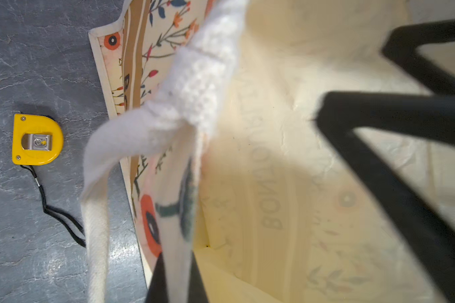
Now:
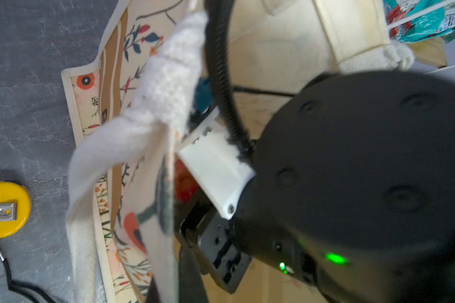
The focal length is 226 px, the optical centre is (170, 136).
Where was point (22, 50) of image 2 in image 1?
out of view
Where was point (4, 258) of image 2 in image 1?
[40, 185]
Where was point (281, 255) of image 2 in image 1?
moved
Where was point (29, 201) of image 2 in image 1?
[61, 136]
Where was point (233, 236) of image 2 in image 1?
moved
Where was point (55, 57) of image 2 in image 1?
[86, 0]
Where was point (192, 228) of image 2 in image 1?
moved
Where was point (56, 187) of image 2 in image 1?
[85, 127]
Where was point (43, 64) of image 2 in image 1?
[74, 6]
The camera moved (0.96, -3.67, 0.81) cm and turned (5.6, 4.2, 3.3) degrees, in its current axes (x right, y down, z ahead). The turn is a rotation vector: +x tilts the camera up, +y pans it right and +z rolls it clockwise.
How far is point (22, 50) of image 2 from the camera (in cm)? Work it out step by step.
In image 1: out of view, so can't triangulate
Depth by eye ~ 29.8 cm
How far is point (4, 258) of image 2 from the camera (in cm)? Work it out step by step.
In image 1: (40, 185)
Lens distortion: small, but non-square pixels can throw off triangulation
Depth by eye ~ 26.4 cm
